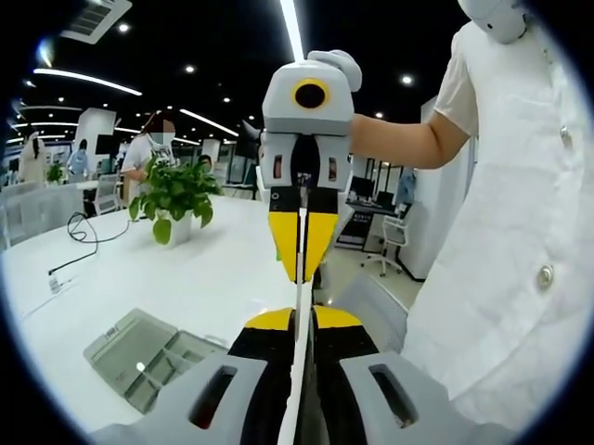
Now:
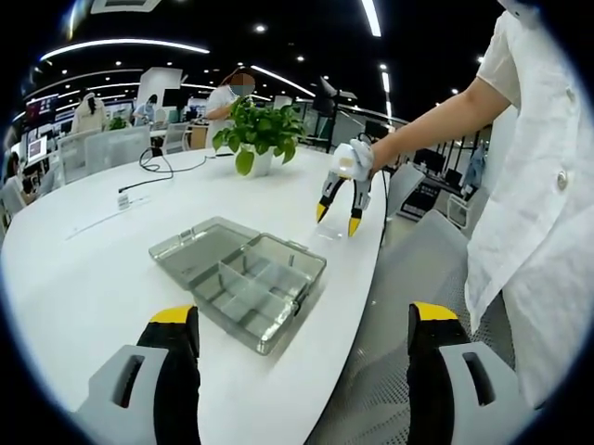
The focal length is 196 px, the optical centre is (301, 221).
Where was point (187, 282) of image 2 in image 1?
[122, 392]
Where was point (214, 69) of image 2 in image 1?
[146, 112]
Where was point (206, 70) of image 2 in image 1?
[138, 114]
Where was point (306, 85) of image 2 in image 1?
[233, 127]
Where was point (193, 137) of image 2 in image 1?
[125, 189]
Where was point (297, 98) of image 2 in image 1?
[225, 141]
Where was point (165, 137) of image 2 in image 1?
[97, 191]
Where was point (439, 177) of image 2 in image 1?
[370, 202]
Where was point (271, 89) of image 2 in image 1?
[199, 133]
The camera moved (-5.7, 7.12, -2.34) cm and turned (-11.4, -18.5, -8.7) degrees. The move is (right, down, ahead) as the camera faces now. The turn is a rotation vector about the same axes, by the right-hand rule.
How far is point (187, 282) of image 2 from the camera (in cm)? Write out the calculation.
Match in image 1: (122, 392)
Lens distortion: too large to triangulate
Depth by eye ≈ 21.0 cm
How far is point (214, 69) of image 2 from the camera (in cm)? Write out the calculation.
Match in image 1: (146, 112)
Lens distortion: too large to triangulate
Depth by eye ≈ 382.0 cm
